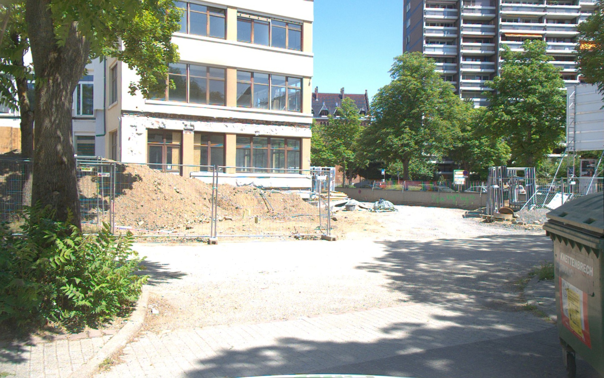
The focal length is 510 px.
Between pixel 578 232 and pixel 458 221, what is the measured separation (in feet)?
67.6

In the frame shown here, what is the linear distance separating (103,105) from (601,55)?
108ft

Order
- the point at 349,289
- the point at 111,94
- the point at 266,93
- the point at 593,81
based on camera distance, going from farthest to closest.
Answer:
the point at 266,93
the point at 111,94
the point at 593,81
the point at 349,289

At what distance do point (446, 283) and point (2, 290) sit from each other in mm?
6532

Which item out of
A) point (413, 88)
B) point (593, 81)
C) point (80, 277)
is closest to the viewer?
point (80, 277)

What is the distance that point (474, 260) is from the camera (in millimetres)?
10980

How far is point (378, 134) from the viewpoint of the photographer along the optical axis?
46435 millimetres

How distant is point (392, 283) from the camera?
845 cm

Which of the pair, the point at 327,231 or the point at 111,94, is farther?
the point at 111,94

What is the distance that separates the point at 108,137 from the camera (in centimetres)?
3511

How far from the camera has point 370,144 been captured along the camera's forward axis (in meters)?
46.7

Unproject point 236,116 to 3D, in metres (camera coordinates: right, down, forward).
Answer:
(-4.75, -4.44, 34.24)

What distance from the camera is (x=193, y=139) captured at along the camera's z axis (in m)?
32.9

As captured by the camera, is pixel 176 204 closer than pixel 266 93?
Yes

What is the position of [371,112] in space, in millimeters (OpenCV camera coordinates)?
(6457, -6916, 50548)

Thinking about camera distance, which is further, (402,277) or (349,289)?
(402,277)

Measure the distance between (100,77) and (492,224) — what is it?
27.8 m

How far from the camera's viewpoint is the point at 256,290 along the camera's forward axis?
763 cm

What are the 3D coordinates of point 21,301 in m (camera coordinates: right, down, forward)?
(-2.78, 1.07, 4.95)

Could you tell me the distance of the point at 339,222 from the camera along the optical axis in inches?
853

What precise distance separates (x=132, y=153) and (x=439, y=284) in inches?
1032

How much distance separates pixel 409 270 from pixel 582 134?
2339 cm

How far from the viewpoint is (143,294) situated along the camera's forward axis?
6.73 metres
